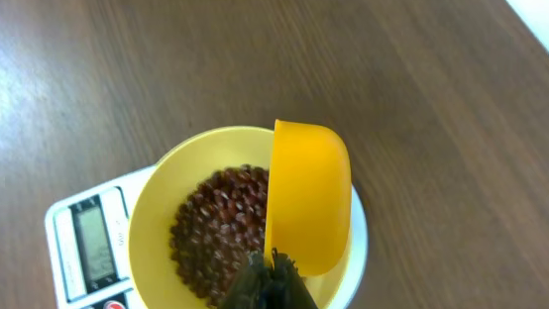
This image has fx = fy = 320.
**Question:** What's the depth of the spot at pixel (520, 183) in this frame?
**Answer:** 278 mm, roughly.

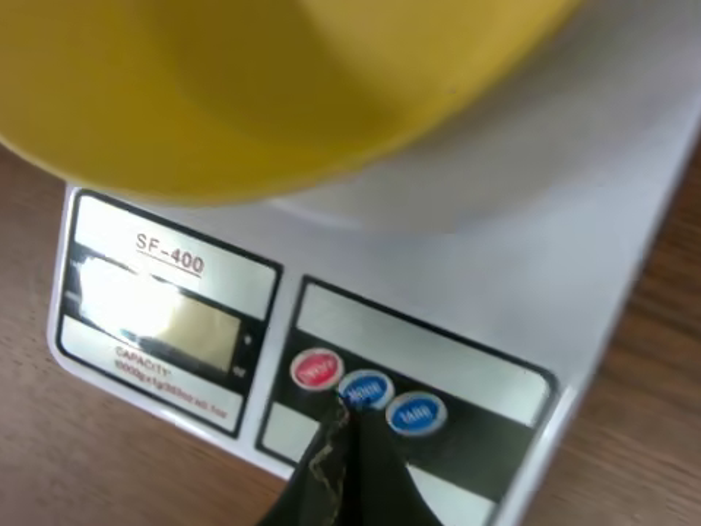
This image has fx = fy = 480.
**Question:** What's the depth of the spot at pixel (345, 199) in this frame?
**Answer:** 115 mm, roughly.

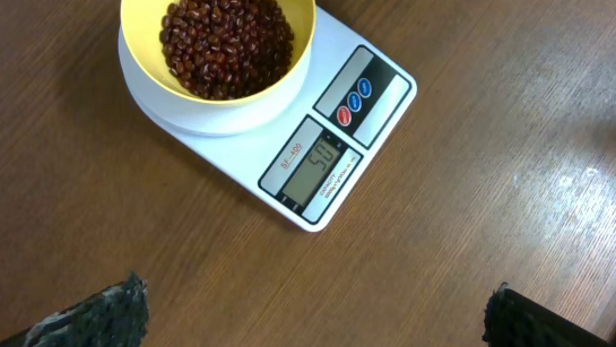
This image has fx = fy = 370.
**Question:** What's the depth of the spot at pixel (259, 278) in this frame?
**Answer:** 291 mm, roughly.

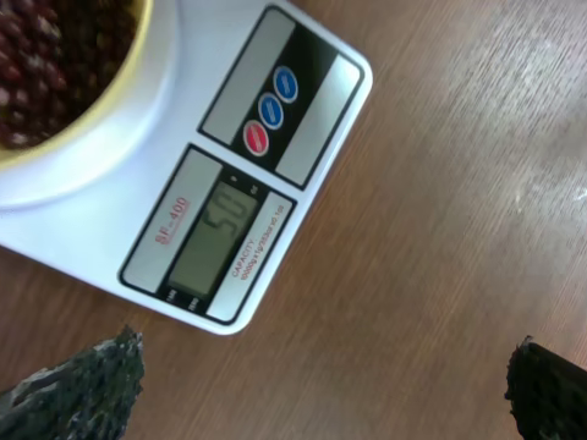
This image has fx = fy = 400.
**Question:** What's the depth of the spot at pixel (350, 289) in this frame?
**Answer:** 215 mm, roughly.

